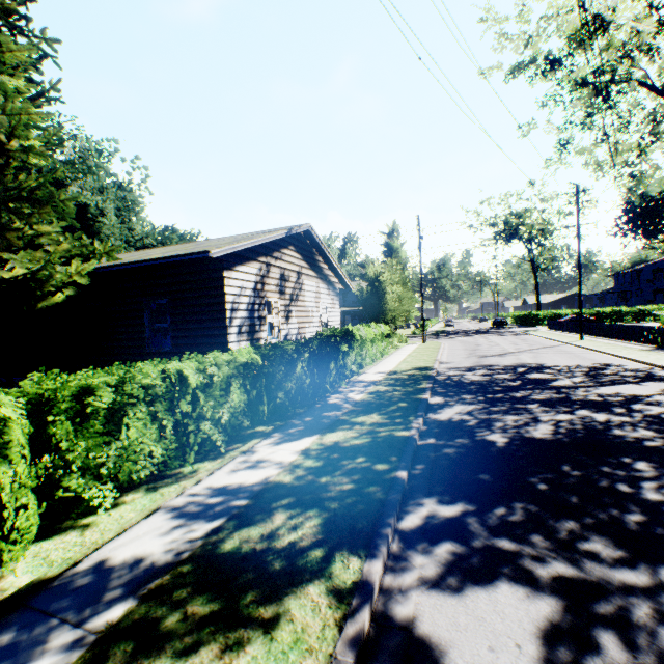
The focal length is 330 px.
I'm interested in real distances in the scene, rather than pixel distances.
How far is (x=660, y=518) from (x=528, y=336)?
1326 inches

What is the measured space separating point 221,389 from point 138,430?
201cm

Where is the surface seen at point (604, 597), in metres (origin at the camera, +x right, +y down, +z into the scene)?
(2.49, 2.42, 3.04)

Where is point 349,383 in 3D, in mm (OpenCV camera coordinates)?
(692, 2076, 13422)

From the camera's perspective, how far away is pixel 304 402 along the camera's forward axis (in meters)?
11.1

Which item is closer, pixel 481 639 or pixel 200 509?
pixel 481 639

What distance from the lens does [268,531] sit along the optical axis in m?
4.09

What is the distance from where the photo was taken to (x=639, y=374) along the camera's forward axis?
1271 centimetres

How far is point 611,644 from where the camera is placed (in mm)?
2605

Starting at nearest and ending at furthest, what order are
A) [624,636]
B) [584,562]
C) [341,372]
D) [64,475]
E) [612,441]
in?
[624,636], [584,562], [64,475], [612,441], [341,372]

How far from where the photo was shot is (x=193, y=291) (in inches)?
386

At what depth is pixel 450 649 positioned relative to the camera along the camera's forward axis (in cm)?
264

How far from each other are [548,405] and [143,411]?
984 cm

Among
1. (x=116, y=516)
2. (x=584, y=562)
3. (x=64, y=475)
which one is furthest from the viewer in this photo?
(x=116, y=516)

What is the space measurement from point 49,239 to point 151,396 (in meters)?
8.05

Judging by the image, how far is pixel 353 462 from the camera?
234 inches

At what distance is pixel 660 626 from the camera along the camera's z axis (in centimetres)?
273

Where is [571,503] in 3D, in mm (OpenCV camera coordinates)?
(3247, 2331, 4508)

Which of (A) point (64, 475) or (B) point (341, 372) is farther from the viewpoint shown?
(B) point (341, 372)

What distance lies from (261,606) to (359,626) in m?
0.90

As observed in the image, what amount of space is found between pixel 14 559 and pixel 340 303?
58.4 meters

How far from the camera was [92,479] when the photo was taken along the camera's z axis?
4715 mm

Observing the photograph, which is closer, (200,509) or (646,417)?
(200,509)
